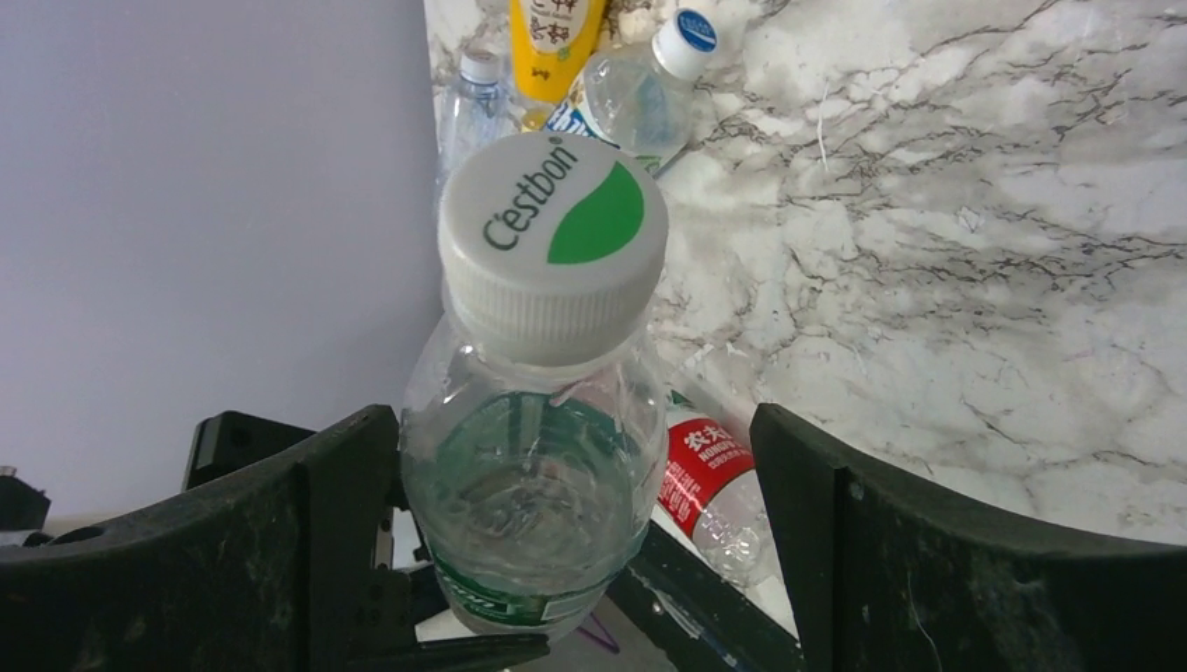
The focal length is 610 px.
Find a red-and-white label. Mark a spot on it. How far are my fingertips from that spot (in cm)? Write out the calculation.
Where the fingertips would meet: pixel (570, 415), depth ≈ 14.9 cm
Red-and-white label: pixel (710, 458), depth ≈ 35.5 cm
Forward = object depth - fingertip depth = 35.5 - 14.9 = 20.6 cm
Right of the fingertips ≈ 7.2 cm
Down from the fingertips ≈ 5.1 cm
Straight-line distance = sqrt(forward^2 + right^2 + down^2) = sqrt(20.6^2 + 7.2^2 + 5.1^2) = 22.4 cm
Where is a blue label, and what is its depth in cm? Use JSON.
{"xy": [699, 34], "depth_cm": 30.4}
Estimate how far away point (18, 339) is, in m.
0.593
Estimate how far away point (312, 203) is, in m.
0.702
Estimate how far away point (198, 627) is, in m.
0.075
